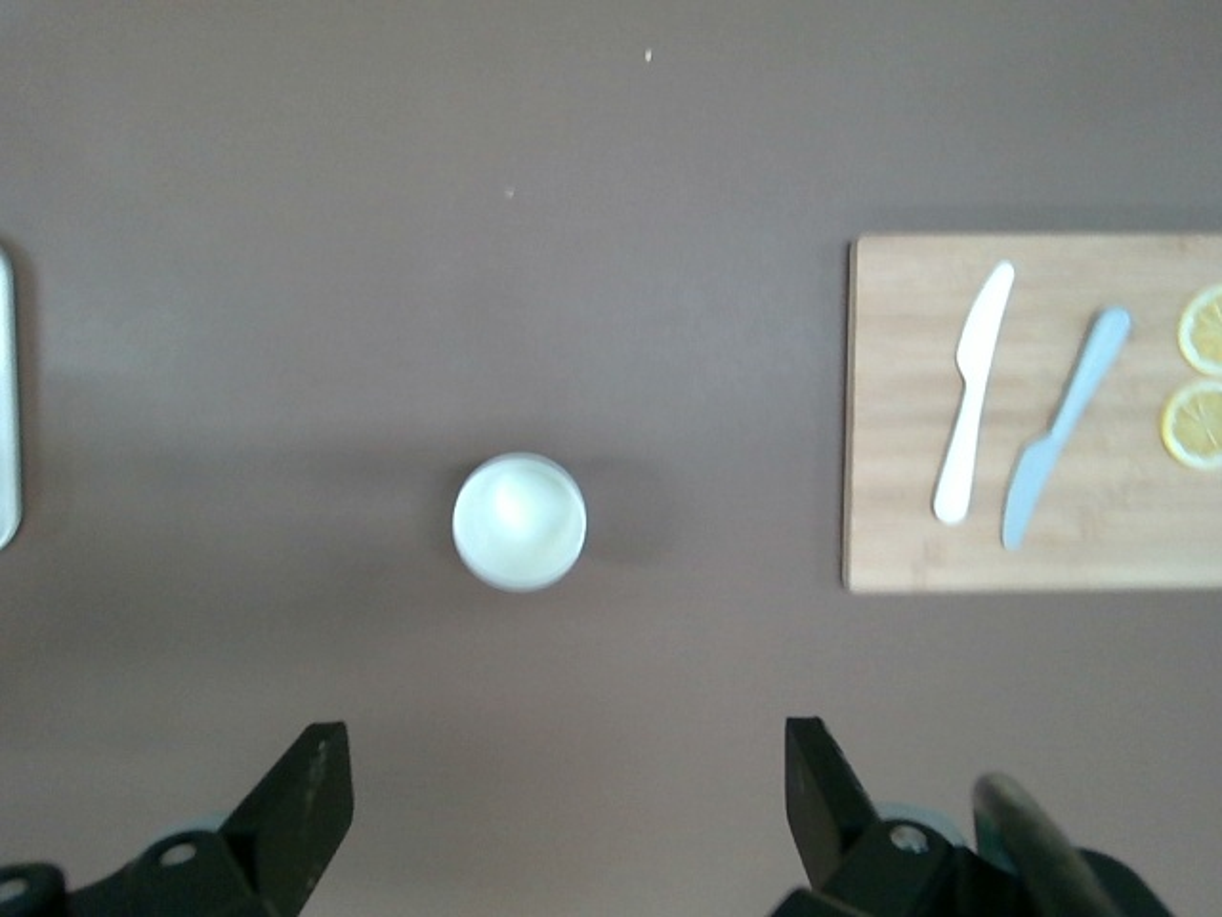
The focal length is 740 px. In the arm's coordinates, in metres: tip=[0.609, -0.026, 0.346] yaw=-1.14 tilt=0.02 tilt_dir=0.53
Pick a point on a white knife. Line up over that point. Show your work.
White knife: at (978, 342)
Spot straight below the gripper: (596, 501)
Gap right in the image ≈ 0.255 m
Gap up in the image ≈ 0.104 m
Image right, in the arm's axes = (cos(yaw), sin(yaw)) = (cos(-1.14), sin(-1.14)) = (0.418, -0.909)
Image up, in the arm's axes = (-sin(yaw), cos(yaw)) = (0.909, 0.418)
Move = gap right · image right + gap up · image up = 0.255 · (0.418, -0.909) + 0.104 · (0.909, 0.418) = (0.201, -0.188) m
New position = tip + move = (0.609, -0.026) + (0.201, -0.188) = (0.810, -0.214) m
Length of the move = √(0.201² + (-0.188)²) = 0.275 m
Already lined up (within 0.02 m)? 0.275 ≥ 0.02, so no
